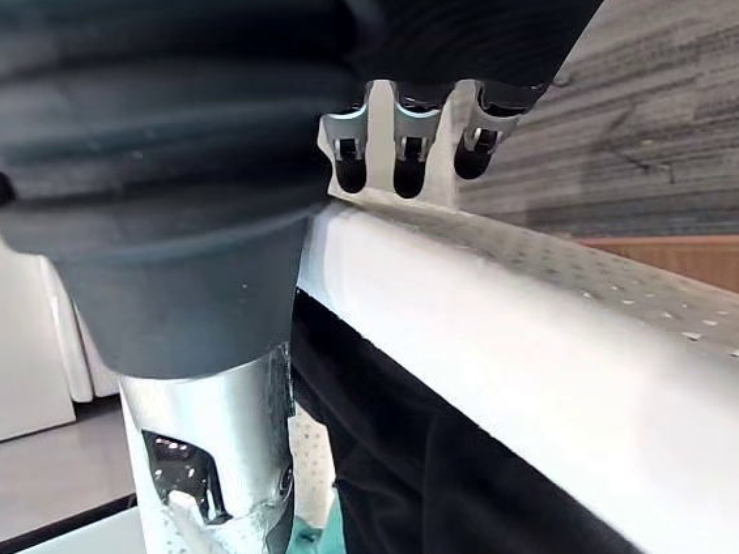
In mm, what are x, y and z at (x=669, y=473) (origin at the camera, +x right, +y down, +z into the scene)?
(36, 24, 48)

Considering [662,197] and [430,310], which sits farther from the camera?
[662,197]

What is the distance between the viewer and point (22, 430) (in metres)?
0.358

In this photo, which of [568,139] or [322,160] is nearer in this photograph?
[322,160]

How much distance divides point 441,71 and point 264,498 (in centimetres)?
9.3

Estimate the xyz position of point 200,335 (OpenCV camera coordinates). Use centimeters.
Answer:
(-2.9, 1.0, 6.8)

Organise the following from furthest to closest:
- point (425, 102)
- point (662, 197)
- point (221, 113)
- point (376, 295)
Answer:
point (662, 197)
point (425, 102)
point (376, 295)
point (221, 113)

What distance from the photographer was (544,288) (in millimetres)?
63

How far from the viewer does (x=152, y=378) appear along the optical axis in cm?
7.0

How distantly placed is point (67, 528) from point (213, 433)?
0.955 ft

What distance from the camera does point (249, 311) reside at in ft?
0.234

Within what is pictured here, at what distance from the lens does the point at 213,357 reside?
0.071 metres

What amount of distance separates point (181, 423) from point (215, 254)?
0.036 metres

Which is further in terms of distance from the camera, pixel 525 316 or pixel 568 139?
pixel 568 139

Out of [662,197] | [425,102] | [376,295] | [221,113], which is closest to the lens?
[221,113]

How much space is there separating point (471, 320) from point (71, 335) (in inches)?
17.89

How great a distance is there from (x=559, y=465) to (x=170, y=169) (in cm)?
7.0

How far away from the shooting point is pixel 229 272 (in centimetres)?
6.4

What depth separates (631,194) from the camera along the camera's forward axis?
1.800ft

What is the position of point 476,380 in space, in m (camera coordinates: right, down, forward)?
(0.017, 0.016, 0.063)

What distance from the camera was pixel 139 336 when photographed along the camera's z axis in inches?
2.60

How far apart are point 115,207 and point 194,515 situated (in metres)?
0.061

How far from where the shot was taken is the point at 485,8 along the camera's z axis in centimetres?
6.6
